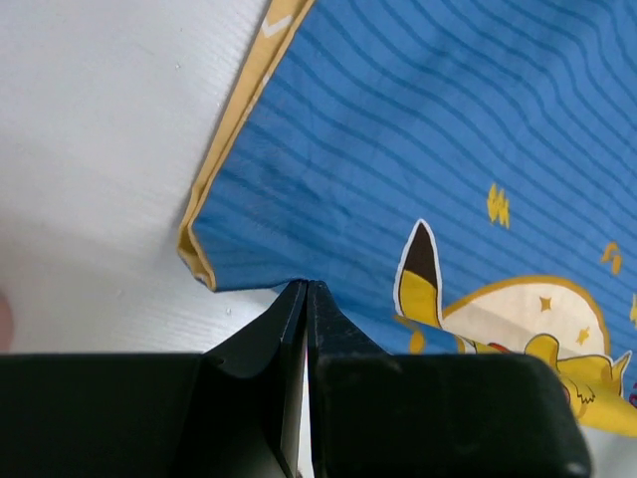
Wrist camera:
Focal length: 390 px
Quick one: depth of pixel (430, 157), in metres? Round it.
Around 0.20 m.
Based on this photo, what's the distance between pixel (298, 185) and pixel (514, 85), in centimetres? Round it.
About 13 cm, straight-line.
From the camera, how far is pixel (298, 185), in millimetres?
174 mm or so.
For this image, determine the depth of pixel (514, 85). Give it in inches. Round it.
Its depth is about 8 in.
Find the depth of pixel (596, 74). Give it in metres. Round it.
Roughly 0.23 m.
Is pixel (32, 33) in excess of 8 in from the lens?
no
